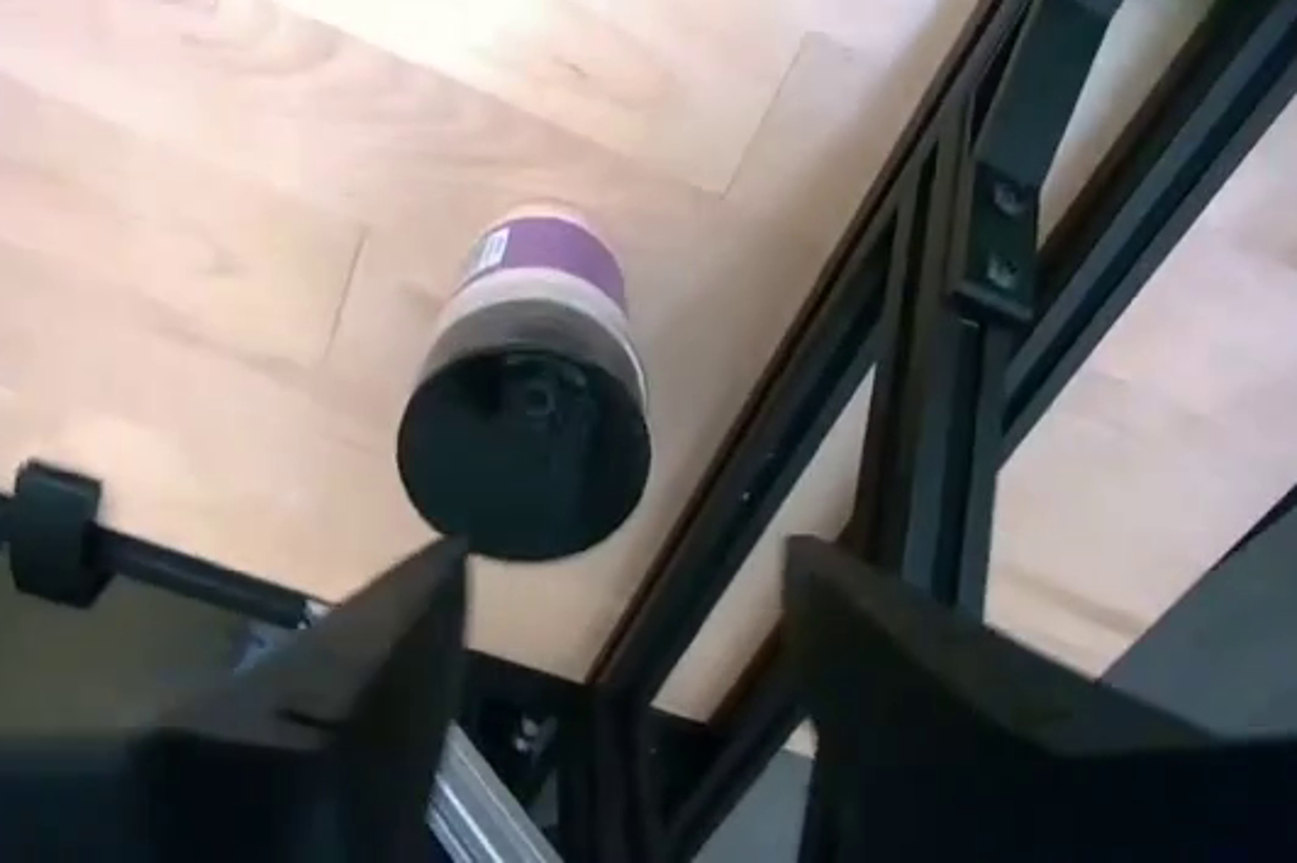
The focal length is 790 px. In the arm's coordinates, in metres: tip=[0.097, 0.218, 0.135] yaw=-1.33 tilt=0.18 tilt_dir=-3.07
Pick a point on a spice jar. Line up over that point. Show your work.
Spice jar: pixel (525, 413)
Going straight down, the gripper lands at: (620, 439)
Gap right in the picture ≈ -0.016 m
Gap up in the picture ≈ 0.005 m
Picture right, in the arm's axes = (cos(yaw), sin(yaw)) = (cos(-1.33), sin(-1.33)) = (0.238, -0.971)
Picture up, in the arm's axes = (-sin(yaw), cos(yaw)) = (0.971, 0.238)
Move = gap right × picture right + gap up × picture up = -0.016 × (0.238, -0.971) + 0.005 × (0.971, 0.238) = (0.001, 0.017) m
Goal = tip + move = (0.097, 0.218) + (0.001, 0.017) = (0.098, 0.235) m
Distance to move = √(0.001² + 0.017²) = 0.017 m
Lined up before the move (within 0.02 m)? 0.017 < 0.02, so yes
